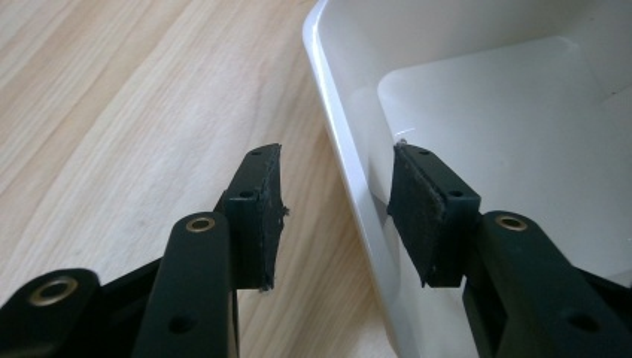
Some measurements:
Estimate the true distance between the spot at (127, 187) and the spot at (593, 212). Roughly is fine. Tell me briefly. Roughly 0.23 m in a straight line.
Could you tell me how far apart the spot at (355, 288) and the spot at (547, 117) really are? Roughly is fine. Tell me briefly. 0.14 m
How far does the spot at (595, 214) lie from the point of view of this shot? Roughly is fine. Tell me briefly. About 0.16 m.
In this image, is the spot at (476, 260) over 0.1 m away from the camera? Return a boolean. false
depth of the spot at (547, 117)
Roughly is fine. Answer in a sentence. The depth is 0.18 m.
